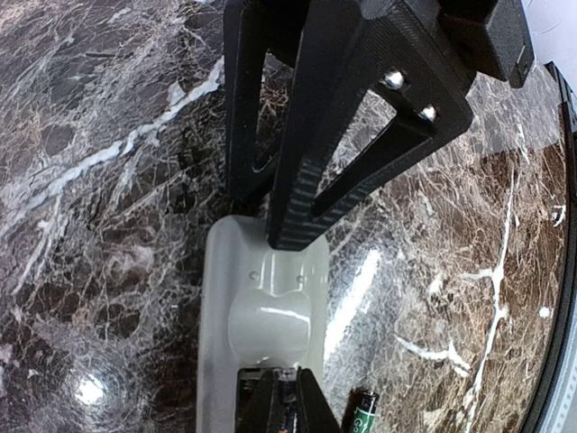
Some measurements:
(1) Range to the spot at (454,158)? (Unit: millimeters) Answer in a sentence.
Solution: The estimated depth of the spot at (454,158) from the camera is 183 millimeters.
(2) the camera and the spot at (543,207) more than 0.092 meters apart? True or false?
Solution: True.
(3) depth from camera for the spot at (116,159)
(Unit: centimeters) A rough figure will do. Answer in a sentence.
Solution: The range from the camera to the spot at (116,159) is 12 centimeters.
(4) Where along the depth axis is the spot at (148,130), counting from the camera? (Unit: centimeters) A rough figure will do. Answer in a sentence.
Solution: The spot at (148,130) lies at roughly 12 centimeters from the camera.
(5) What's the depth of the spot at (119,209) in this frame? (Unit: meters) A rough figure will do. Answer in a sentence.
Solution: In camera coordinates, the spot at (119,209) has a depth of 0.11 meters.
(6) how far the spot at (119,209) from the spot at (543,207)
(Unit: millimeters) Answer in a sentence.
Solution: Measured in 3D, the distance from the spot at (119,209) to the spot at (543,207) is 331 millimeters.
